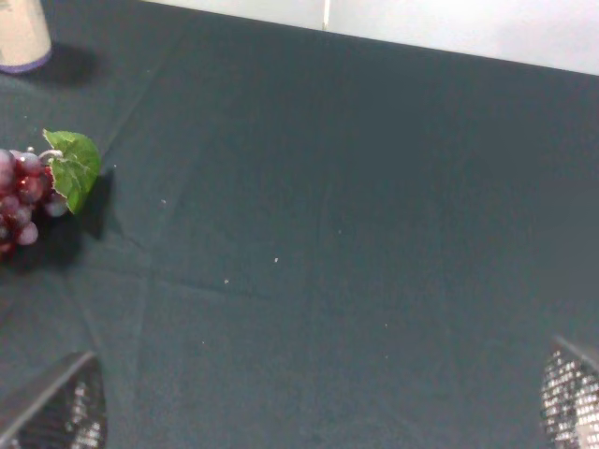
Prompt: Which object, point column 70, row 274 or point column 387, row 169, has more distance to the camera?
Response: point column 387, row 169

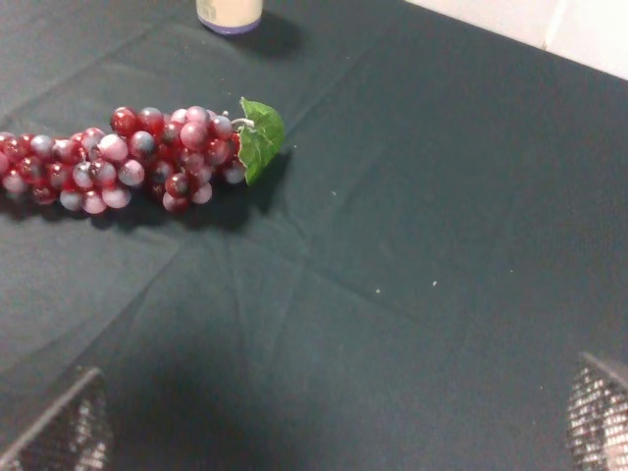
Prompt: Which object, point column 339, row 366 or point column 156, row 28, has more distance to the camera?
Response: point column 156, row 28

